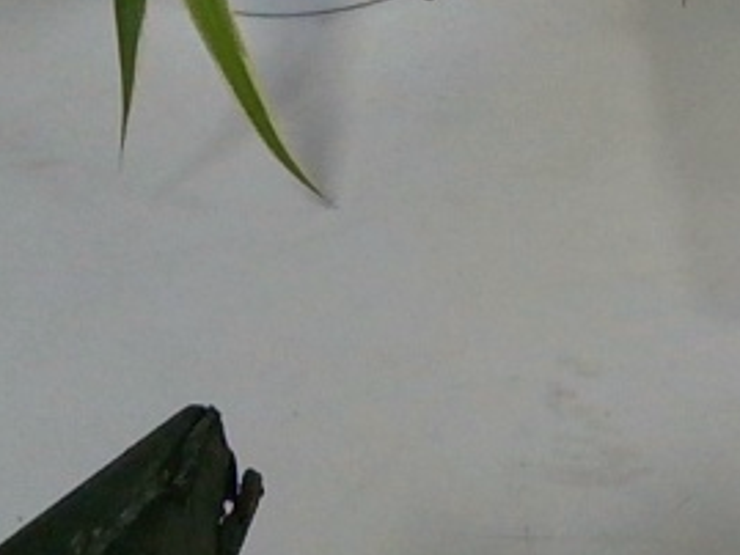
What depth does the camera see the spot at (579,190) at? -> 294 millimetres.
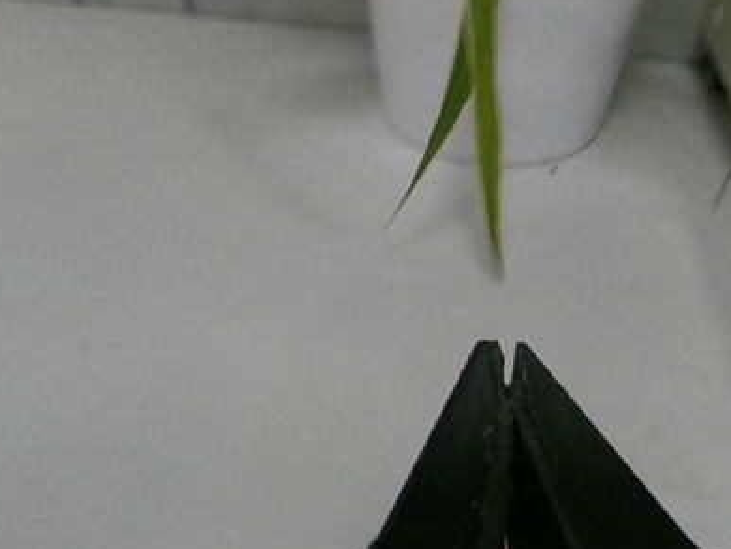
What depth does the camera see the spot at (703,521) at? -> 241 millimetres.
